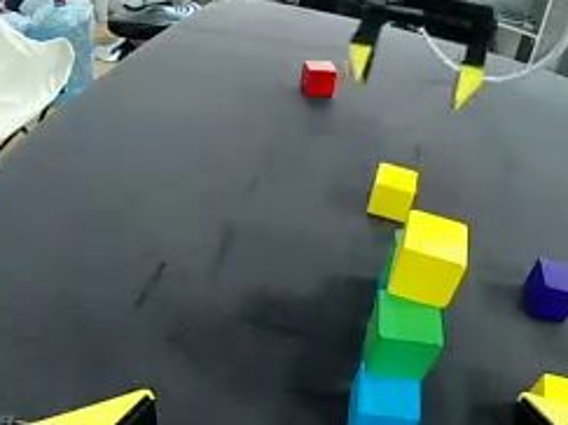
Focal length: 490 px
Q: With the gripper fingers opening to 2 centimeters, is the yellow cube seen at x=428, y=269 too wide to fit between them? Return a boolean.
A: True
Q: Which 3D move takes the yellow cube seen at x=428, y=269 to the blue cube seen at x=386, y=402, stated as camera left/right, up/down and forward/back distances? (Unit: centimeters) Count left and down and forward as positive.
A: (2, 6, 0)
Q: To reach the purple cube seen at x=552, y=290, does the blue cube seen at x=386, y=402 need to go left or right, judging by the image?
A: right
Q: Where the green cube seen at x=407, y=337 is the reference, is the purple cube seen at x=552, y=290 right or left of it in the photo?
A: right
